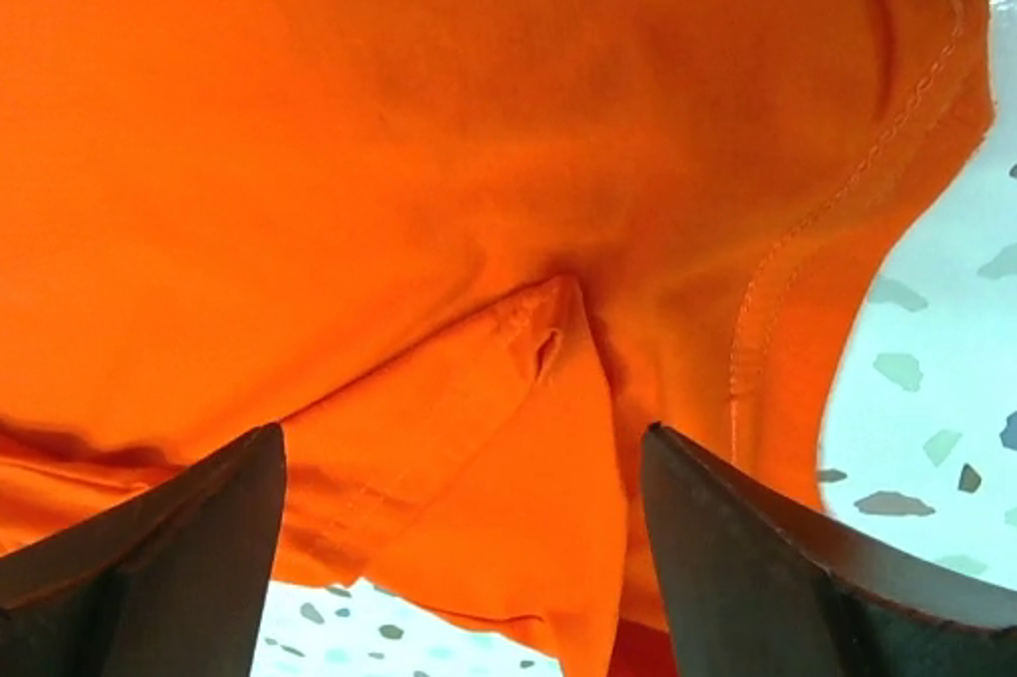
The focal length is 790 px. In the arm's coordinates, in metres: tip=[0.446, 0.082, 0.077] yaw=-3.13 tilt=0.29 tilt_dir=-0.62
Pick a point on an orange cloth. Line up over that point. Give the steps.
Orange cloth: at (467, 167)
Going straight down, the gripper lands at: (522, 259)
Gap right in the image ~ -0.014 m
Gap up in the image ~ 0.024 m
Image right, in the arm's axes = (cos(yaw), sin(yaw)) = (cos(-3.13), sin(-3.13)) = (-1.000, -0.012)
Image up, in the arm's axes = (-sin(yaw), cos(yaw)) = (0.012, -1.000)
Move = gap right * image right + gap up * image up = -0.014 * (-1.000, -0.012) + 0.024 * (0.012, -1.000) = (0.014, -0.024) m
New position = tip + move = (0.446, 0.082) + (0.014, -0.024) = (0.460, 0.058) m
Length of the move = sqrt(0.014**2 + (-0.024)**2) = 0.028 m
Lined up before moving (within 0.02 m)? 0.028 >= 0.02, so no
